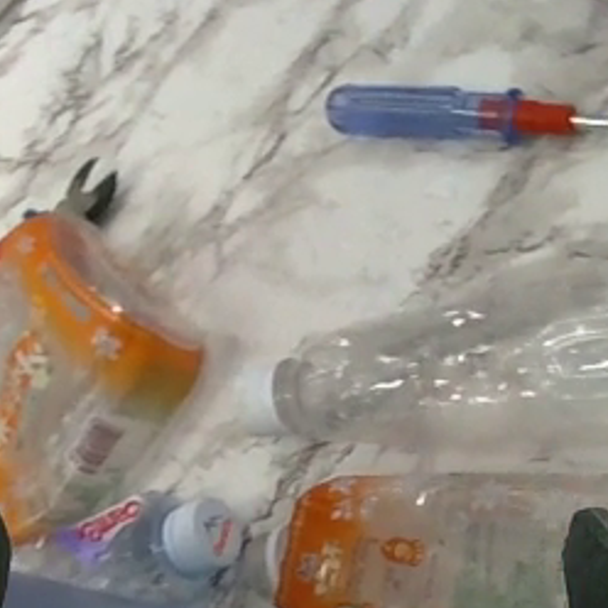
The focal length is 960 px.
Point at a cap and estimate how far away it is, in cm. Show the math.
Location: (199, 533)
Edges: (180, 505), (222, 568)
Span in pixels = √((222 - 180)² + (568 - 505)²) = 76 px
True span ≈ 3.2 cm
Depth = focal length · true span / span in pixels = 960 · 3.2 / 76 = 40.4 cm
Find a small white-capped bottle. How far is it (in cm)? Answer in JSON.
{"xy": [427, 570], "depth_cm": 34.4}
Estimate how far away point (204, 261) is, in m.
0.491
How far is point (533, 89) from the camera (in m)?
0.429
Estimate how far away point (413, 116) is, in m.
0.435
